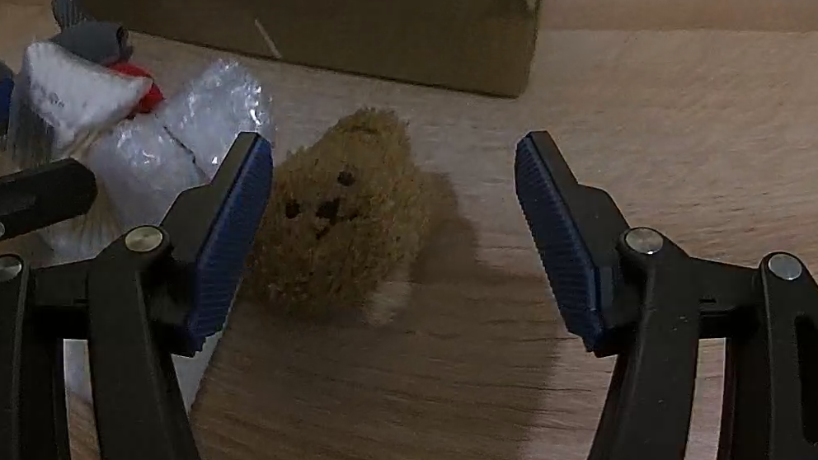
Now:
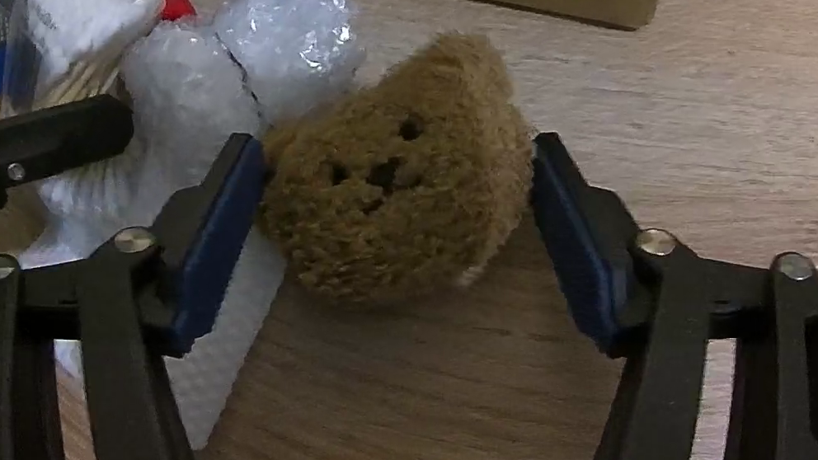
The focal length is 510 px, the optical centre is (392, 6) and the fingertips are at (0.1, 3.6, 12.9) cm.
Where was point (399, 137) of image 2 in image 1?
[339, 183]
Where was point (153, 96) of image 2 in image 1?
[111, 166]
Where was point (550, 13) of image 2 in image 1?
[446, 87]
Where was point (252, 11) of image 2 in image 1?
[192, 105]
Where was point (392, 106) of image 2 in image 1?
[331, 160]
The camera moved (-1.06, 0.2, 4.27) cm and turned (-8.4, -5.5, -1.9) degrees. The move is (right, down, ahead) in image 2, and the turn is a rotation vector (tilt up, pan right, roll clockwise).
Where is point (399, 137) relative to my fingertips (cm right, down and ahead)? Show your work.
In image 1: (339, 183)
Lens distortion: too large to triangulate
Estimated depth ≈ 10.9 cm
Right of the camera = (x - centre x) * depth / focal length = (399 - 392) * 10.9 / 510 = 0.1 cm
Down from the camera = (y - centre y) * depth / focal length = (137 - 6) * 10.9 / 510 = 2.8 cm
Offset = (right, down, depth) - fingertips = (0.1, 2.8, 10.9) - (0.1, 3.6, 12.9) = (0.0, -0.8, -2.0) cm
If I closed now, would that point be between the fingertips? maybe
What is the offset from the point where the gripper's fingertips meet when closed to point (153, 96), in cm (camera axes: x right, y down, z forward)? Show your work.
In image 1: (111, 166)
Lens distortion: too large to triangulate
Estimated depth ≈ 12.2 cm
Right of the camera ≈ -6.3 cm
Down from the camera ≈ 2.4 cm
Offset = (right, down, depth) - fingertips = (-6.3, 2.4, 12.2) - (0.1, 3.6, 12.9) = (-6.4, -1.2, -0.7) cm
If I closed now, would that point be between the fingertips? no
